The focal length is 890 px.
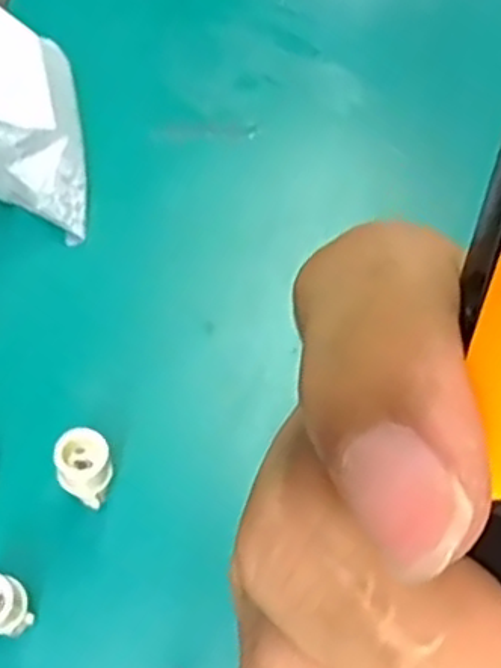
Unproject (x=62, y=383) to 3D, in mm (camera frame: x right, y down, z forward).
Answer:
(-81, 22, 382)

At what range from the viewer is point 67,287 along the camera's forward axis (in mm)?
405

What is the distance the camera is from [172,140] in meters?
0.45

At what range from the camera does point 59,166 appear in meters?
0.41

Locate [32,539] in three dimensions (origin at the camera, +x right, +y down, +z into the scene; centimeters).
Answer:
(-8.7, 8.2, 34.9)

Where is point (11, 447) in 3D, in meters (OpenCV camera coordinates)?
(-0.099, 0.048, 0.367)

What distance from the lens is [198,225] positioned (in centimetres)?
43.0

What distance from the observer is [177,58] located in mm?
467

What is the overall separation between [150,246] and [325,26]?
0.532 feet

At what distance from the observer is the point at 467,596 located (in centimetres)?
9.5

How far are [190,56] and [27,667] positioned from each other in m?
0.31

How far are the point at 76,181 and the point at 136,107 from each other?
0.06m

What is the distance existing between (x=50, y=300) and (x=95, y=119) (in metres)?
0.10

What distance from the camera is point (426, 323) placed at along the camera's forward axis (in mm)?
90

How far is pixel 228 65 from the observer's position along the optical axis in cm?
47.0

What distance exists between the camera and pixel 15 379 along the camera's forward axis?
1.251 feet
